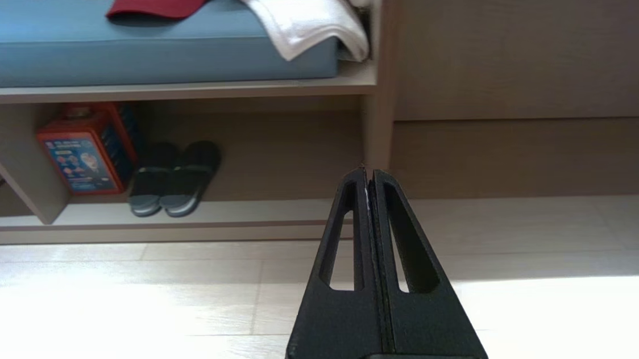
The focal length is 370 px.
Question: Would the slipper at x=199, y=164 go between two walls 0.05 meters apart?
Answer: no

